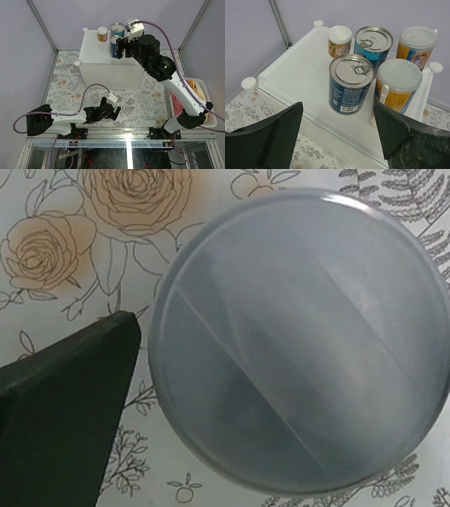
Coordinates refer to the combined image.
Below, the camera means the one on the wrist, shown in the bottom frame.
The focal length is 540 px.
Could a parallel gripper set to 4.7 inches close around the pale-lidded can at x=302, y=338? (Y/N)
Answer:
Y.
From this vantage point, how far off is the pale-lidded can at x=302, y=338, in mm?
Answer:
About 116 millimetres.
